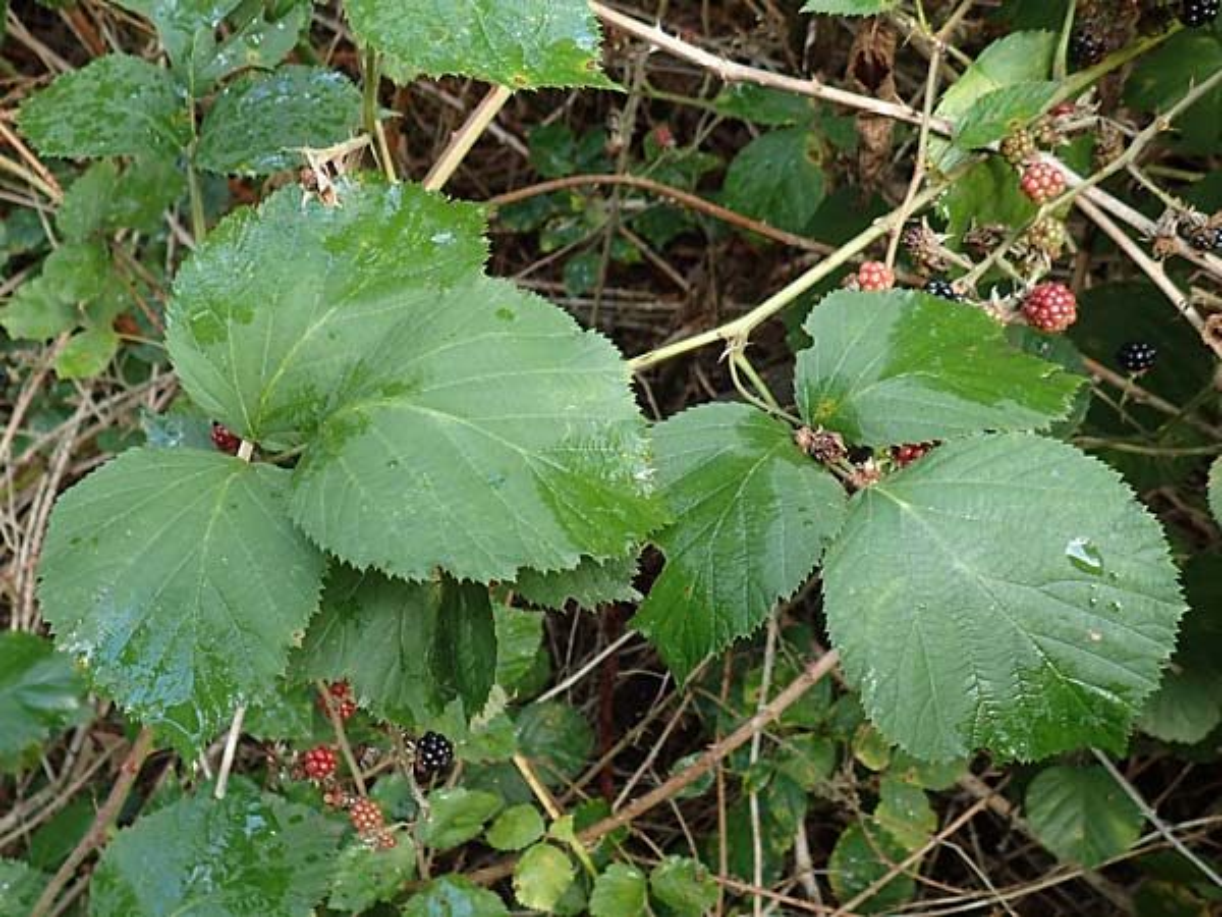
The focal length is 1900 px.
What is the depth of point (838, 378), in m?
0.510
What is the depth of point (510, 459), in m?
0.451
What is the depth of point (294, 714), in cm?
63.9
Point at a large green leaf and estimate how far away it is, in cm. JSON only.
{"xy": [481, 443], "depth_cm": 45.3}
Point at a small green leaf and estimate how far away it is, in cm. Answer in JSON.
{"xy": [1003, 602], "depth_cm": 47.8}
